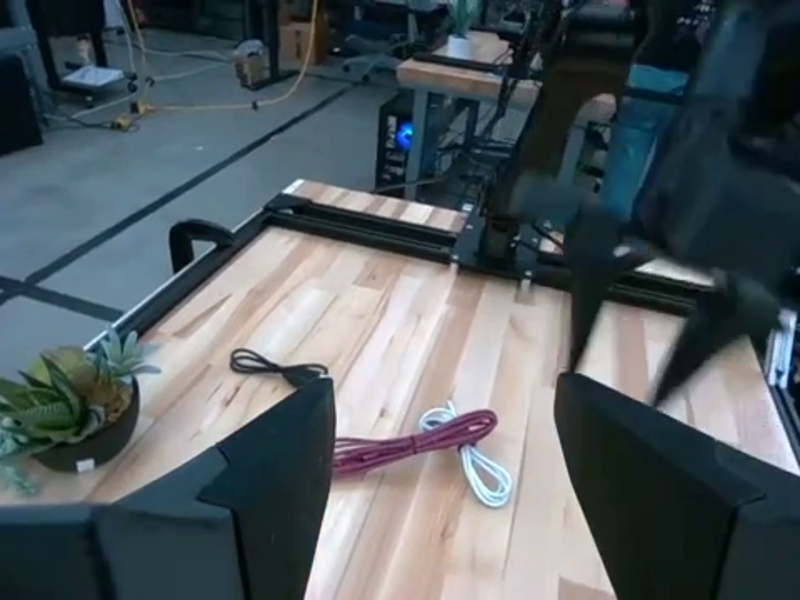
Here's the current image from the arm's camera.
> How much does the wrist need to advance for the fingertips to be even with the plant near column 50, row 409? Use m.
about 0.255 meters
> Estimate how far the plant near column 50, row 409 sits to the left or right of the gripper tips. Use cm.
27.1 centimeters to the left
